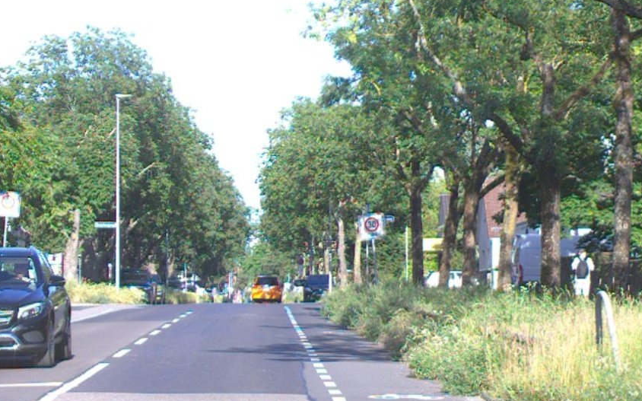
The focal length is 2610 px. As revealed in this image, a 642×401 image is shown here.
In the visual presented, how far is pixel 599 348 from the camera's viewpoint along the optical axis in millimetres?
24543

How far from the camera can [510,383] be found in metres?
27.1

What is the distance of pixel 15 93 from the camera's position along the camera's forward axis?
69.8 meters

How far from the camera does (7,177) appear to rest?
70757 millimetres

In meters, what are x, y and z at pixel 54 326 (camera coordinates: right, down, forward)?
(-3.49, 1.64, 34.06)

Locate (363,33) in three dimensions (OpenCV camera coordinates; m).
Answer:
(1.01, -3.98, 62.64)

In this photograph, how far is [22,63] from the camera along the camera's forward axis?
7257cm

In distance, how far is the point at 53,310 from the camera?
34.1 meters

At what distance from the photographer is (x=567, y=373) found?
24.5 metres

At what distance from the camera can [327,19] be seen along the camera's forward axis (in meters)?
63.4

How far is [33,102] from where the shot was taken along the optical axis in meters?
71.7
